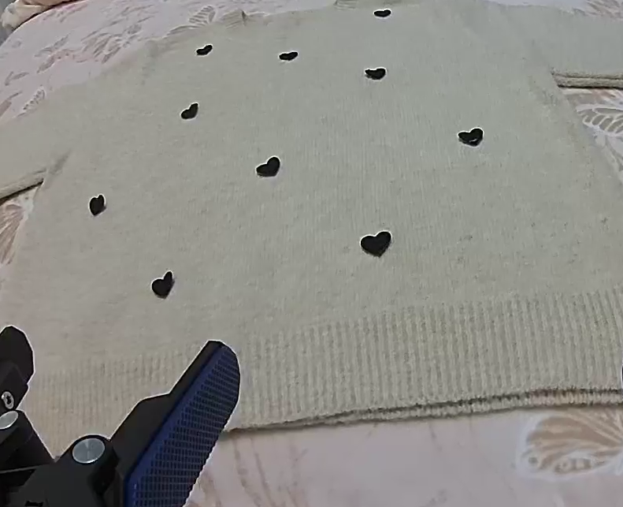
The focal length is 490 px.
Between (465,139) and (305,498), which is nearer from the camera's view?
(305,498)

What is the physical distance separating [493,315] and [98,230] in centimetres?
31.5

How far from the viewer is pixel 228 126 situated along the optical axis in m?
0.438

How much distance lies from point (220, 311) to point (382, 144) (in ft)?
0.599

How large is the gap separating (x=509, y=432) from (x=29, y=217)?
44.3 centimetres

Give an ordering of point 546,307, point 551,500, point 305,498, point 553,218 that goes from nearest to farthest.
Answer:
1. point 551,500
2. point 305,498
3. point 546,307
4. point 553,218

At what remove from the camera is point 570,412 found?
23.0 centimetres

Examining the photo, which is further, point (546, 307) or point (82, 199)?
point (82, 199)

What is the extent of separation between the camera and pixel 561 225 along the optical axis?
29.4cm

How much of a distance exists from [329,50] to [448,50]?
0.424ft

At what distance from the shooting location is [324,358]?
0.279 m

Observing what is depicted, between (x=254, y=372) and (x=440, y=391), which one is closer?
(x=440, y=391)

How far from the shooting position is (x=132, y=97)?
517mm

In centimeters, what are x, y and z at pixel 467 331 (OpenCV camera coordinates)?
(8.8, 4.6, 26.8)

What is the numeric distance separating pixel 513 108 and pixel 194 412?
0.373 meters

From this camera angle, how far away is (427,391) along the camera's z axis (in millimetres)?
253

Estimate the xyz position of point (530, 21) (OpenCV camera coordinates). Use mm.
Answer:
(245, -271, 480)

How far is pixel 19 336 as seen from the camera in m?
0.150

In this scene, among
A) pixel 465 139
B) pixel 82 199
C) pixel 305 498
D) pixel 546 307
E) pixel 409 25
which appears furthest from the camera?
pixel 409 25

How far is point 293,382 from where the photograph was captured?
0.275m

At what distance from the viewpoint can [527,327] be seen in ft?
0.849

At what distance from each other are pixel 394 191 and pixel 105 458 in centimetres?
29.7

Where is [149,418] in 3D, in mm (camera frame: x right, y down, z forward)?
(-34, 33, 91)
